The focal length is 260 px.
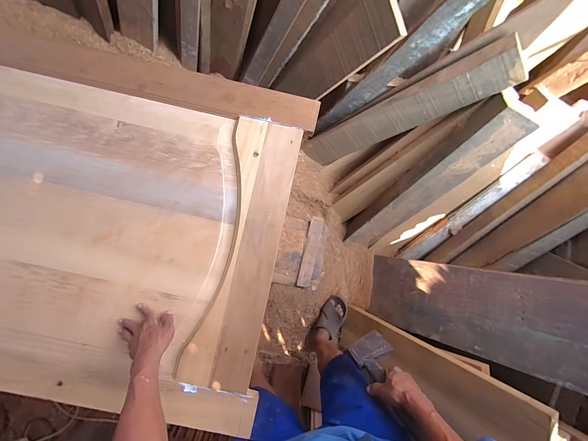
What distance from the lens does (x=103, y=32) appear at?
888 mm

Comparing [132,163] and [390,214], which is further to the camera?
[390,214]

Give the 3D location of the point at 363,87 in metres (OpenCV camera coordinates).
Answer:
(0.207, -0.394, 0.778)

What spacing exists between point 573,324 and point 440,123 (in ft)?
2.083

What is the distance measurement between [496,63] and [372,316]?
36.71 inches

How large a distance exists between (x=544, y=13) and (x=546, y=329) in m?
0.763

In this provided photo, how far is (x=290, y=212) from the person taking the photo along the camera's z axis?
113.7 cm

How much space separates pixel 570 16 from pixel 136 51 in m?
1.305

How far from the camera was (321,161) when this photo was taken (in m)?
1.087

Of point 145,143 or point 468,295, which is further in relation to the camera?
point 468,295

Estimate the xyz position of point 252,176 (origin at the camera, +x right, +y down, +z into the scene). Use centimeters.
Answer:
(-11.2, -11.9, 71.5)

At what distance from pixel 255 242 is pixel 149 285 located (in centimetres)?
29.4

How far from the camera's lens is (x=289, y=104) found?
2.420ft

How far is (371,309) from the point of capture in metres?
1.169

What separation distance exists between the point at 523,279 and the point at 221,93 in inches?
40.14

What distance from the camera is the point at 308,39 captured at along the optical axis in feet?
2.438

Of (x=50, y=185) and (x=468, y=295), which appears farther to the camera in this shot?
(x=468, y=295)

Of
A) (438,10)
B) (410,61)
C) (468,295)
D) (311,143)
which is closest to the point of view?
(438,10)

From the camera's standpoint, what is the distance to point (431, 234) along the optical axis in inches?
41.83

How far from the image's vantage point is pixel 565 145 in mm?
731

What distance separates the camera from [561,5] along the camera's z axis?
523 mm

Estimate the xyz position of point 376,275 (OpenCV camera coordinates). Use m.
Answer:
(0.369, 0.247, 1.170)

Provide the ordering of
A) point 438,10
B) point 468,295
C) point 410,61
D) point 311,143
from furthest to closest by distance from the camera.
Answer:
point 311,143, point 468,295, point 410,61, point 438,10
